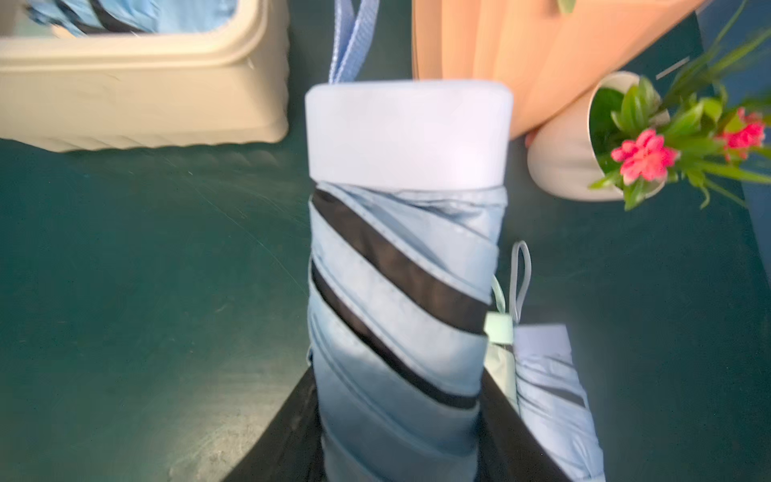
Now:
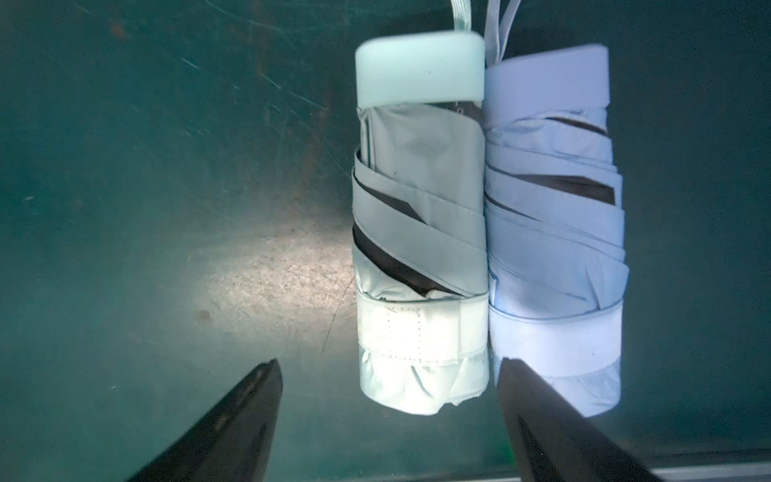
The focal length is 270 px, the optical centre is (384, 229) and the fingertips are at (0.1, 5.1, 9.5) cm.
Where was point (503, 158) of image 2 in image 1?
[525, 374]
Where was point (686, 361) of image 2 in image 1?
out of view
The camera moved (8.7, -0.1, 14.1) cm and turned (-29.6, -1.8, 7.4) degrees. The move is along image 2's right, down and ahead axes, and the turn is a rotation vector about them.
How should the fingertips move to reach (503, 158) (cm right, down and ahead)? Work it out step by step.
Same point in image 1: (525, 374)
Lens distortion: small, but non-square pixels can throw off triangulation
Estimated depth ≈ 11.9 cm
Right of the camera ≈ 5.2 cm
Down from the camera ≈ -2.9 cm
From the fingertips = (right, down, depth) − fingertips = (5.2, -2.9, 11.9) − (0.1, 5.1, 9.5) = (5.1, -8.0, 2.4) cm
Between the fingers? no
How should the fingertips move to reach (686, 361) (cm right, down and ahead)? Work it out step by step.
Same point in image 1: out of view, so can't triangulate
Estimated depth ≈ 17.6 cm
Right of the camera ≈ 19.7 cm
Down from the camera ≈ 8.1 cm
From the fingertips = (right, down, depth) − fingertips = (19.7, 8.1, 17.6) − (0.1, 5.1, 9.5) = (19.6, 3.0, 8.1) cm
Between the fingers? no
